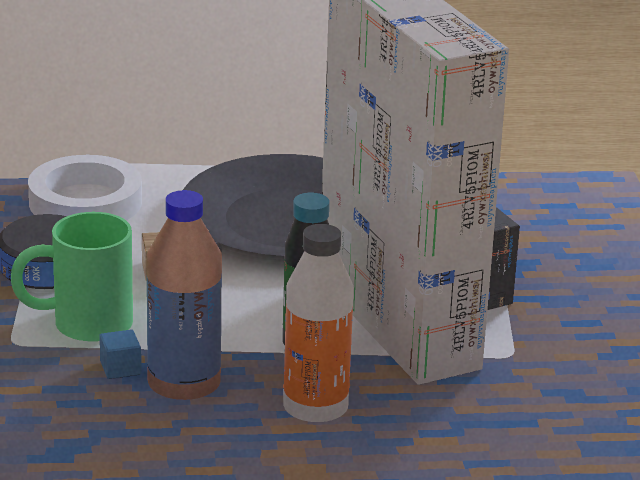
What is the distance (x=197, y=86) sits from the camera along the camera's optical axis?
333.6 centimetres

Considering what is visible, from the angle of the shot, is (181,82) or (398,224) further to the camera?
(181,82)

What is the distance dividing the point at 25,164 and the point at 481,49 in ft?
6.180

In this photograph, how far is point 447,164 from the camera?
1624 mm

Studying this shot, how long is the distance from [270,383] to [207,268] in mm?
133

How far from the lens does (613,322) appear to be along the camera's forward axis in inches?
71.63

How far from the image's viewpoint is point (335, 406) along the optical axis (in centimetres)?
166.6

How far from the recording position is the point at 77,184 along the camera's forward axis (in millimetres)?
2015

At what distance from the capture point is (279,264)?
1890mm

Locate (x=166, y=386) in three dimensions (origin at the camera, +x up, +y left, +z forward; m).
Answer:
(-0.121, 0.126, 1.687)

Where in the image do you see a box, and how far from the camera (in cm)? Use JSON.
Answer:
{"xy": [415, 174], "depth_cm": 164.8}

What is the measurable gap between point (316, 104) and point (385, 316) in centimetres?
164.6

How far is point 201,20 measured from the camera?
3.280 meters

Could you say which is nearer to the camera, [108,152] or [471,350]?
[471,350]

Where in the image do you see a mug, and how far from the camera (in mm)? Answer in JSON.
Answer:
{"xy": [85, 275], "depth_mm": 1731}

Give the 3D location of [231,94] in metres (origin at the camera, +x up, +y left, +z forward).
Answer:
(0.238, 0.145, 3.348)

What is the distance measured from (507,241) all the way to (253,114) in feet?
5.262

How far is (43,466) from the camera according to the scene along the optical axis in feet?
5.253
